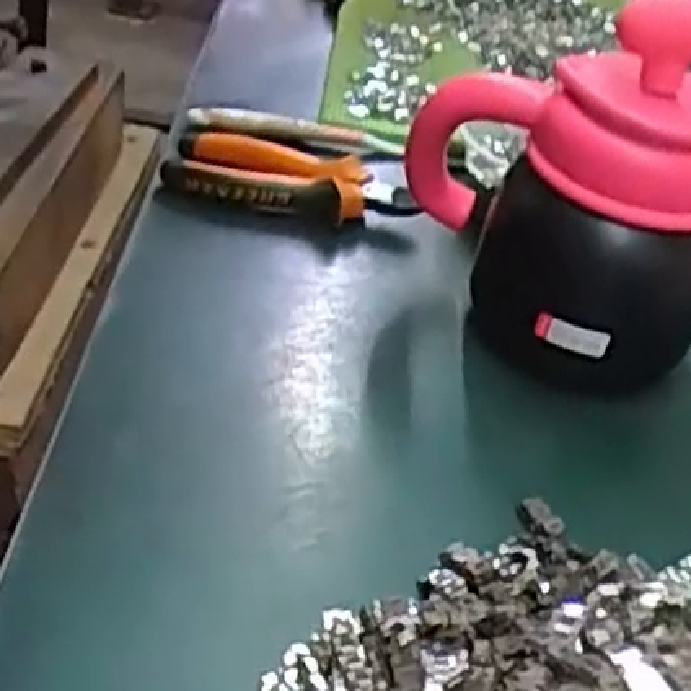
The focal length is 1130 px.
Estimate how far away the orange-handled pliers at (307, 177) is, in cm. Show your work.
Edges: (166, 160), (421, 212)
Real span parallel to the image plane ≈ 15.7 cm
Span in pixels = sqrt((421 - 166)^2 + (212 - 160)^2) = 260 px
Depth = focal length * real span / span in pixels = 1130 * 15.7 / 260 = 68.2 cm
